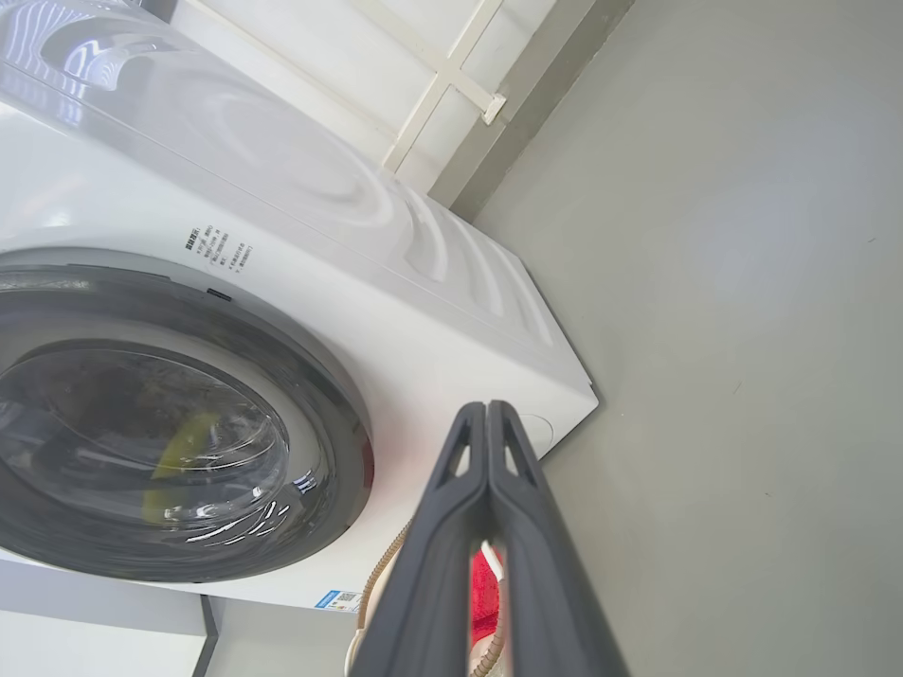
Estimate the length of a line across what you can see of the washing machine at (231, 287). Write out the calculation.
Actual size ≈ 70.8 cm
Endpoints: (231, 67), (231, 596)
Size in pixels = 596 − 67 = 529 px
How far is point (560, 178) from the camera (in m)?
0.879
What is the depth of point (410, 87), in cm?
99.6
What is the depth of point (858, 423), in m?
0.357
